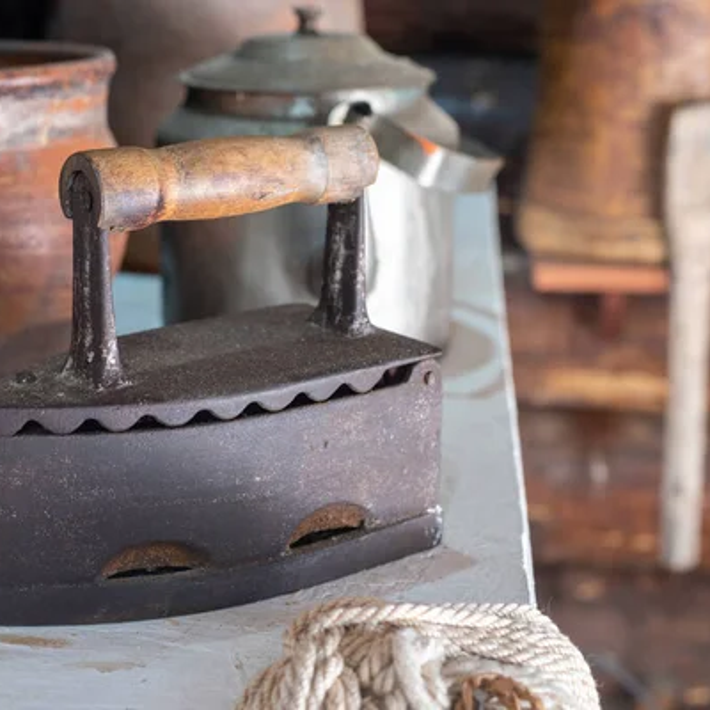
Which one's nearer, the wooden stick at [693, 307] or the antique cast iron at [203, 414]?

antique cast iron

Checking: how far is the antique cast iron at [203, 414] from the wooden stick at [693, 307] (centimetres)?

80

